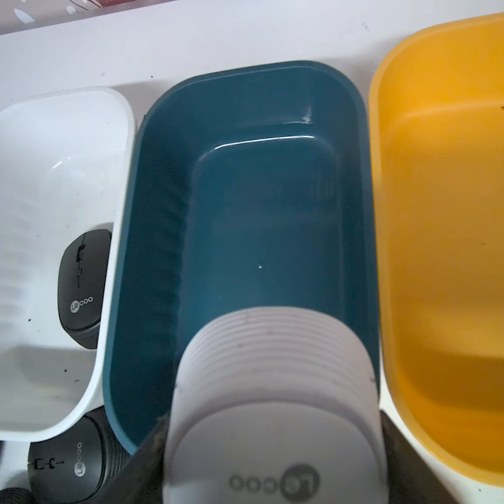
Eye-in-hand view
Q1. The teal bin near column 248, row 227, relative to the gripper: left side or right side?
A1. left

Q2. Going 13 cm along the direction the fingers point: short of the teal bin still? (yes/no)
A2. Yes

